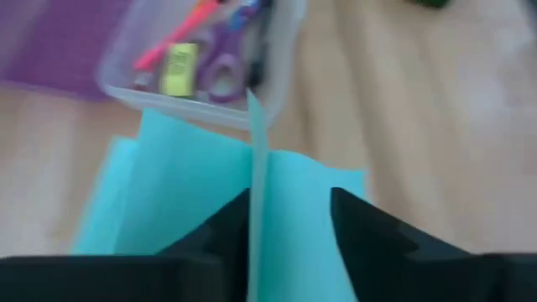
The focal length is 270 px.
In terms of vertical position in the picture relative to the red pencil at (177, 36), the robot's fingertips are further down.
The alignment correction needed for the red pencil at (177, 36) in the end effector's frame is 9.4 cm to the left and 7.1 cm up.
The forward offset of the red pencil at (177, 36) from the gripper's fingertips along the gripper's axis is 16.5 cm.
